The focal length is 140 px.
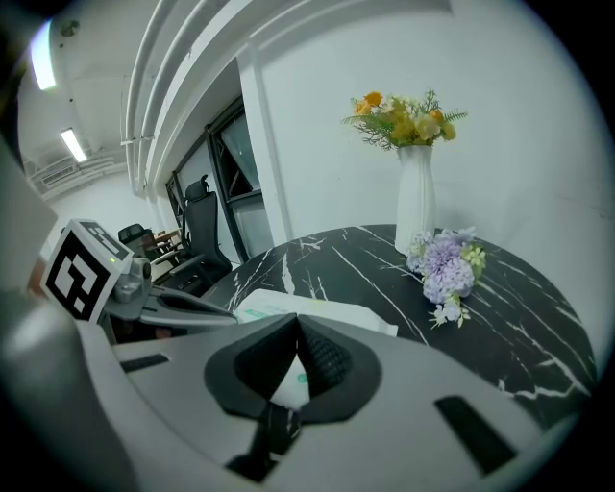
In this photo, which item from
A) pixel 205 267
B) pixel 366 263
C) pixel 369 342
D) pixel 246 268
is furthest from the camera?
pixel 205 267

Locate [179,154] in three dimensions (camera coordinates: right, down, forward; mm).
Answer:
(-1702, -1285, 1470)

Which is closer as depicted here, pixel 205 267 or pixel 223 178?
pixel 205 267

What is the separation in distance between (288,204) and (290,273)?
1.640ft

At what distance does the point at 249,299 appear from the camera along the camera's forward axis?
0.638ft

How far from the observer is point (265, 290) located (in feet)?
0.68

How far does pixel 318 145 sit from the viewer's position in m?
0.54

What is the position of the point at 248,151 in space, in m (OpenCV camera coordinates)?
(-0.510, -0.923, 1.227)

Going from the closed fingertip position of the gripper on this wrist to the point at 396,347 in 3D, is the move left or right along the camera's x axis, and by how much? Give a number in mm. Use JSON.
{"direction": "right", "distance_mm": 53}

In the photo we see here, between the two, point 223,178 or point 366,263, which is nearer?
point 366,263

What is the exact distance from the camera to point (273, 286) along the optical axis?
295 mm

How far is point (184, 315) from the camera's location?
0.11 meters

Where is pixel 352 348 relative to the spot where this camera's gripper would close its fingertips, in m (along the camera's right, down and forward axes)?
(0.032, -0.004, -0.047)

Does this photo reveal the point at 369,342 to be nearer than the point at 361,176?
Yes

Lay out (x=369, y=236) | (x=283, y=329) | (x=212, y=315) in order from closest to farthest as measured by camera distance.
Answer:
(x=283, y=329), (x=212, y=315), (x=369, y=236)

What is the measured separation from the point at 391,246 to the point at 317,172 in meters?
0.44

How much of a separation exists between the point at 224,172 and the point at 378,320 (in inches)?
68.56

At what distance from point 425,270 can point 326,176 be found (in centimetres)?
52.3

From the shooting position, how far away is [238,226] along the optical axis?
161.7cm

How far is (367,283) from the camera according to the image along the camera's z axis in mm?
247

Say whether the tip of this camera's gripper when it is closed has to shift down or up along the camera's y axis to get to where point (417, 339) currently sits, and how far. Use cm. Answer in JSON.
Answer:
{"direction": "down", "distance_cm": 6.0}

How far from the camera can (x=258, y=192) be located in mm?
1133

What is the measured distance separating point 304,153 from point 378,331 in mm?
681

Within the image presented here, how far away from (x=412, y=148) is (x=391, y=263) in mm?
244

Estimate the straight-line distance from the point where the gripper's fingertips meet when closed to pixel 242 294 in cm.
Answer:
21.9

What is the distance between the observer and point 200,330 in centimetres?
11.4

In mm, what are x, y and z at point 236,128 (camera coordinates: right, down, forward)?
(-624, -1151, 1122)
